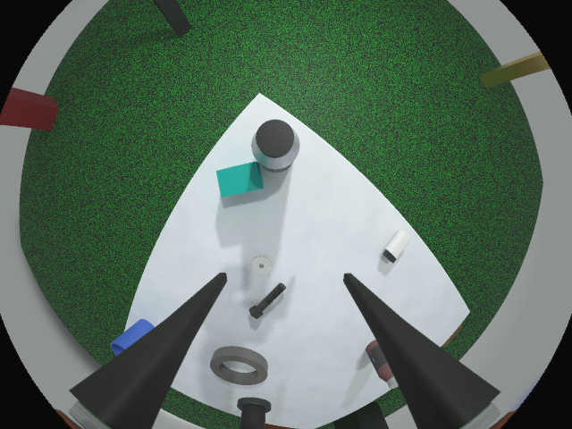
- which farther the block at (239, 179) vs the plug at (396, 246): plug
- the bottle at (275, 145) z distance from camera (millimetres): 138
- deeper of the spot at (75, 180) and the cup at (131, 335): spot at (75, 180)
